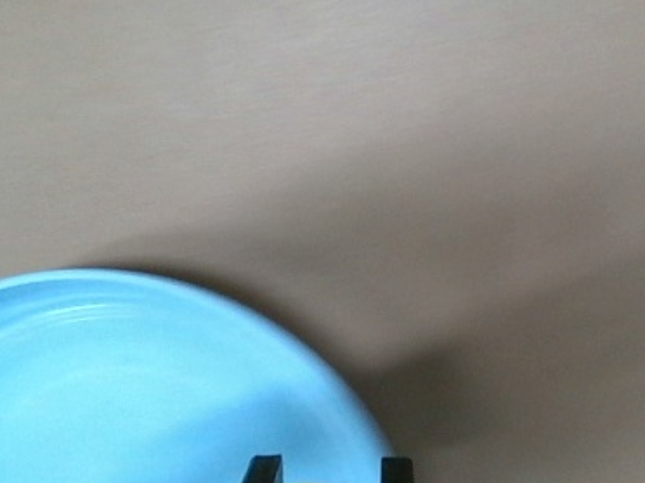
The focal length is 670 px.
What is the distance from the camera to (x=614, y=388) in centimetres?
22.2

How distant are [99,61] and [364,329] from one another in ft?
0.401

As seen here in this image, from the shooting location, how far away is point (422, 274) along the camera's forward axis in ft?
0.725

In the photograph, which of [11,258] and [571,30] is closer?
[571,30]

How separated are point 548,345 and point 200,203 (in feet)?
0.411

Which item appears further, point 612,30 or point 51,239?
point 51,239

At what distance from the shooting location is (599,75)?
0.205 meters

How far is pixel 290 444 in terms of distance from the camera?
8.84 inches

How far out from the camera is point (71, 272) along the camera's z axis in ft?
0.673

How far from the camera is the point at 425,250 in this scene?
220 mm

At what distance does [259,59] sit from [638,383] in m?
0.166

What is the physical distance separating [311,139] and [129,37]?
0.066m

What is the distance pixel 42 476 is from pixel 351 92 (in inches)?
6.66

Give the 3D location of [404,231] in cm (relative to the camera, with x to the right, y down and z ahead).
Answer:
(2.7, -0.3, 21.9)

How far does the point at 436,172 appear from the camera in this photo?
0.706 feet

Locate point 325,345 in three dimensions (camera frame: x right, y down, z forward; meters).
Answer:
(0.001, 0.035, 0.228)

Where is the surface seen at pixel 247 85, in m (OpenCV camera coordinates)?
(-0.024, -0.050, 0.216)

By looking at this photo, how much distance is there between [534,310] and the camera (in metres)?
0.220

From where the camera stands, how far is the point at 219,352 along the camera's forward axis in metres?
0.220

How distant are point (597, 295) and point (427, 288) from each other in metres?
0.057
